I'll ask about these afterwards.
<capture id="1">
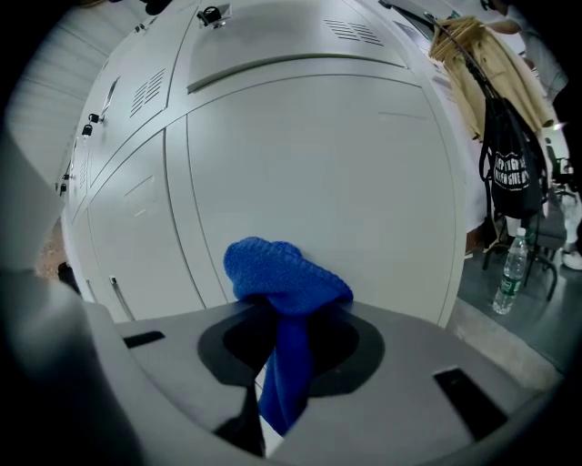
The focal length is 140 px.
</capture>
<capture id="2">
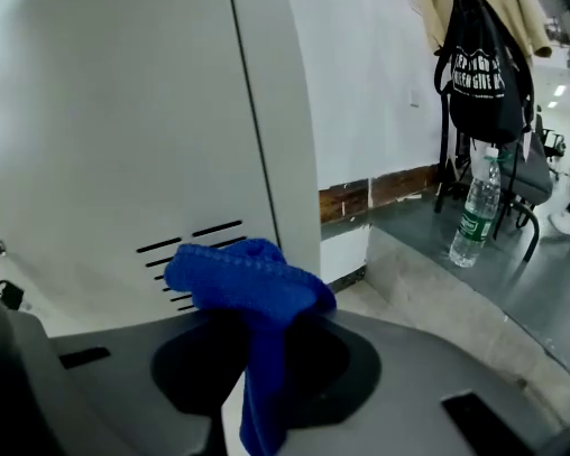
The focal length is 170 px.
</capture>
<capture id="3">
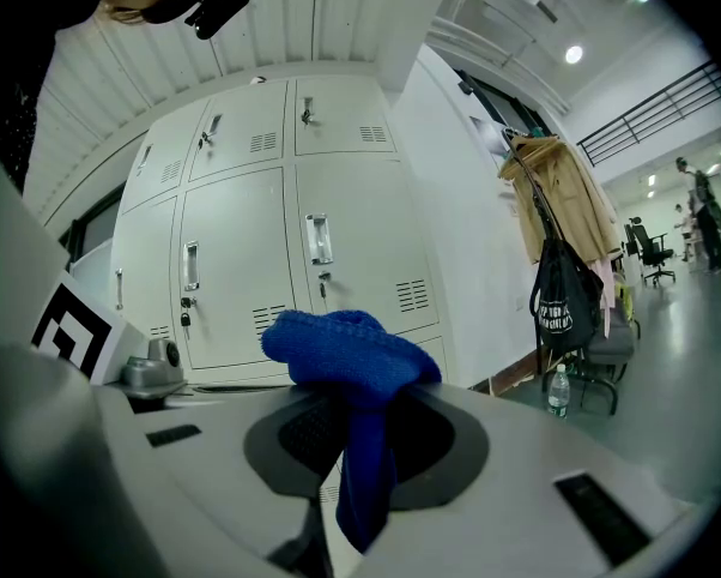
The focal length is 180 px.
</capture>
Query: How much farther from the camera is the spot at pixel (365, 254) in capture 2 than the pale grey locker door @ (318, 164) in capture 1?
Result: 63.5 centimeters
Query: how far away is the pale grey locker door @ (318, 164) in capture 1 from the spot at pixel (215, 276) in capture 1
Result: 13.0 centimeters
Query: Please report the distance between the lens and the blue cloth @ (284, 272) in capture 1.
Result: 8.0 centimeters
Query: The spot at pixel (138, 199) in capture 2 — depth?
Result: 6.9 centimeters
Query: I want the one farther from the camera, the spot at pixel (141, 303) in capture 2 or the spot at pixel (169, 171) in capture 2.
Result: The spot at pixel (141, 303) in capture 2
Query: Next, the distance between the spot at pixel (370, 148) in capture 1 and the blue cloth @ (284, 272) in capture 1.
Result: 11.5 centimeters
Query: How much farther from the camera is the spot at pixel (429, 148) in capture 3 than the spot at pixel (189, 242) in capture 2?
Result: 92.7 centimeters
